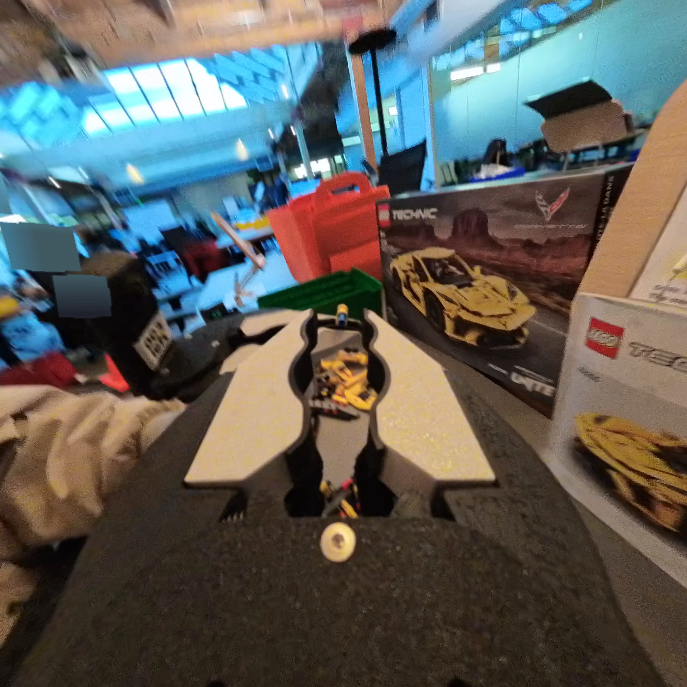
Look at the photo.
So how far away from us is the red case at 334,230 in this picture?
A) 30.1in
B) 20.2in
A
how far apart the toy-car box at 483,290 and the red case at 334,230
A) 9.7in
B) 2.5in
C) 5.0in
D) 19.0in
D
What is the distance between the camera and the toy-car box at 483,290?
A) 15.6in
B) 23.8in
C) 10.3in
D) 36.2in
A
distance from camera to the spot at pixel 612,13?
A) 154.2in
B) 106.6in
C) 73.8in
B
